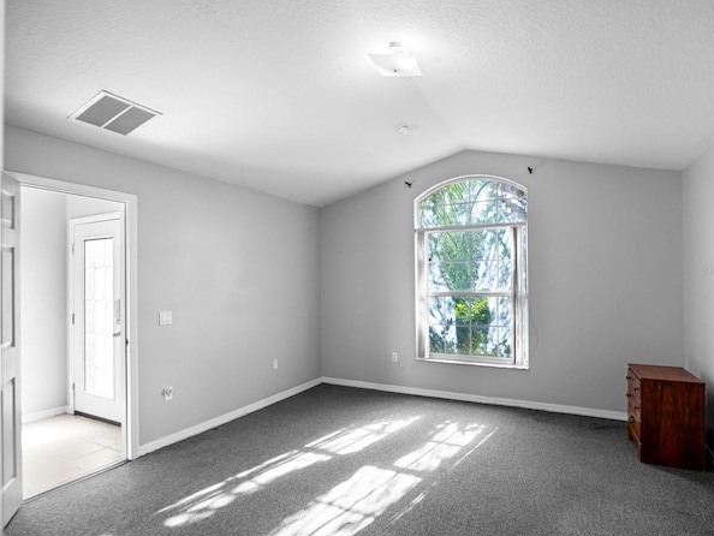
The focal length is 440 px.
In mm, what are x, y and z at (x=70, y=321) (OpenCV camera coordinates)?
(-3065, 574, 4760)

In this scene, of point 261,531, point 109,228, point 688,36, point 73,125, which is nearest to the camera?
point 688,36

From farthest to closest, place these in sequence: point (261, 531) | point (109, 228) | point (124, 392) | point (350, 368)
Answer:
1. point (350, 368)
2. point (109, 228)
3. point (124, 392)
4. point (261, 531)

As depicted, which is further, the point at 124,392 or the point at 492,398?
the point at 492,398

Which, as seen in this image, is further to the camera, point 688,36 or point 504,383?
point 504,383

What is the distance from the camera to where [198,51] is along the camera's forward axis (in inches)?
91.2

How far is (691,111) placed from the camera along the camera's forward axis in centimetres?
272

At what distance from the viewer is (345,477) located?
3058 millimetres

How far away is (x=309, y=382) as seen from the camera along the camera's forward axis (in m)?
5.59

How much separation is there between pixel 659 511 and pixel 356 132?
339cm

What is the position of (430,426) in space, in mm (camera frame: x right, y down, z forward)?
(693, 1479, 4098)

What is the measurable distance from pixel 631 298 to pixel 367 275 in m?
2.85

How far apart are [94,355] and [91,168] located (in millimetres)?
2280

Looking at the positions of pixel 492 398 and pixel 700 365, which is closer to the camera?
pixel 700 365

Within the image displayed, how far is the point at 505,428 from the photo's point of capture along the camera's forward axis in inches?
158

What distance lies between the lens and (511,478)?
3002 millimetres

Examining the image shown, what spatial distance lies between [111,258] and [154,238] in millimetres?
1135

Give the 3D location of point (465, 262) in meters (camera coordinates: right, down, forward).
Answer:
(1.25, -0.06, 5.02)

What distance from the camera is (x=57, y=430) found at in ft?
13.8

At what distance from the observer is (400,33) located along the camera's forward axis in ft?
7.84

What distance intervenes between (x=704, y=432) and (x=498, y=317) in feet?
6.80

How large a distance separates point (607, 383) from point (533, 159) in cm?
238

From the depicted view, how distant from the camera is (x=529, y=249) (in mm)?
4612
